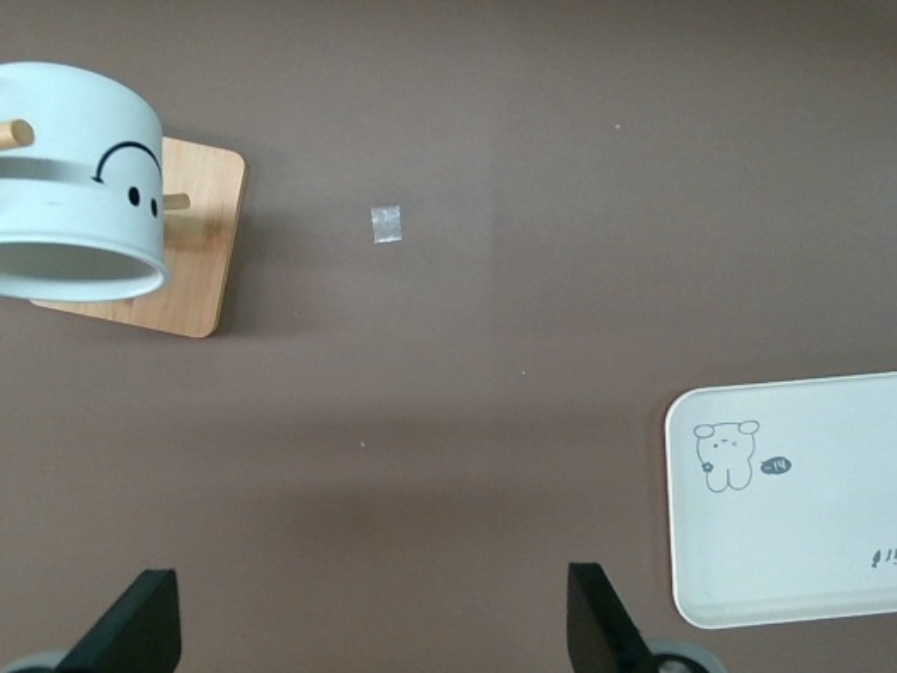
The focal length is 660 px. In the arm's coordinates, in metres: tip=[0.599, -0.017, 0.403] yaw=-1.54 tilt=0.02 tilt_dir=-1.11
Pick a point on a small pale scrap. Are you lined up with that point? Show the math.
Small pale scrap: pixel (385, 217)
Where the gripper would land: (398, 366)
Gap right in the image ≈ -0.008 m
Gap up in the image ≈ 0.128 m
Image right, in the arm's axes = (cos(yaw), sin(yaw)) = (cos(-1.54), sin(-1.54)) = (0.031, -1.000)
Image up, in the arm's axes = (-sin(yaw), cos(yaw)) = (1.000, 0.031)
Move = gap right × image right + gap up × image up = -0.008 × (0.031, -1.000) + 0.128 × (1.000, 0.031) = (0.128, 0.012) m
Goal = tip + move = (0.599, -0.017) + (0.128, 0.012) = (0.727, -0.005) m
Length of the move = √(0.128² + 0.012²) = 0.129 m
Lined up (within 0.02 m)? 0.129 ≥ 0.02, so no
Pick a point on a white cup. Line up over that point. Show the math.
White cup: pixel (51, 220)
Where the gripper would land: (398, 366)
Gap right in the image ≈ -0.135 m
Gap up in the image ≈ 0.102 m
Image right, in the arm's axes = (cos(yaw), sin(yaw)) = (cos(-1.54), sin(-1.54)) = (0.031, -1.000)
Image up, in the arm's axes = (-sin(yaw), cos(yaw)) = (1.000, 0.031)
Move = gap right × image right + gap up × image up = -0.135 × (0.031, -1.000) + 0.102 × (1.000, 0.031) = (0.098, 0.138) m
Goal = tip + move = (0.599, -0.017) + (0.098, 0.138) = (0.697, 0.121) m
Length of the move = √(0.098² + 0.138²) = 0.169 m
Lined up before the move (within 0.02 m)? 0.169 ≥ 0.02, so no
